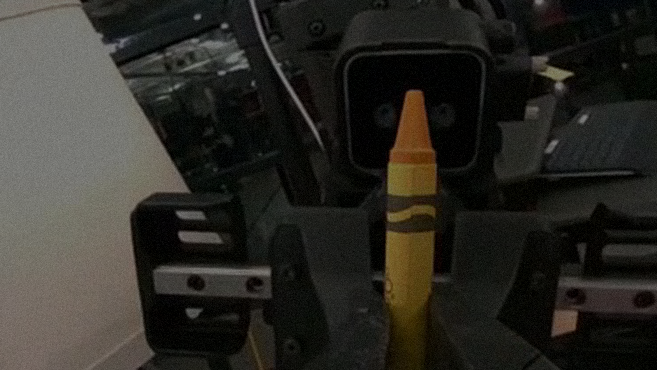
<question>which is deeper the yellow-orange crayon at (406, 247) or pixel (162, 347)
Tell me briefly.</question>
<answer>Pixel (162, 347), I'd say.</answer>
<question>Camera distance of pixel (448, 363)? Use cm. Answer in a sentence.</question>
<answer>Its depth is about 7.5 centimetres.</answer>
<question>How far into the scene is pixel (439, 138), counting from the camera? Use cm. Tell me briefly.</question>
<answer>18.8 centimetres, roughly.</answer>
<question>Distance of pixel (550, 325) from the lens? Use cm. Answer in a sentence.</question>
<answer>The camera is 16.2 centimetres from pixel (550, 325).</answer>
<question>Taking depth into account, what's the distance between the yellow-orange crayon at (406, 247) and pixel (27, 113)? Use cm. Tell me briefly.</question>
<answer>26.2 centimetres</answer>
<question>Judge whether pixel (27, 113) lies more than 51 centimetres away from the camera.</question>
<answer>No</answer>
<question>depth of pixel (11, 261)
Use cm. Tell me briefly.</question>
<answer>Somewhere near 26.7 centimetres.</answer>
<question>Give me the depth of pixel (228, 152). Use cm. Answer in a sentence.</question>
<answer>That's 352.1 centimetres.</answer>
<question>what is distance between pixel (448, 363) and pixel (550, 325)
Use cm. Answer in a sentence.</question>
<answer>My estimate is 10.0 centimetres.</answer>
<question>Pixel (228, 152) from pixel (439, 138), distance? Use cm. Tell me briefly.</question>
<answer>Approximately 340.1 centimetres.</answer>
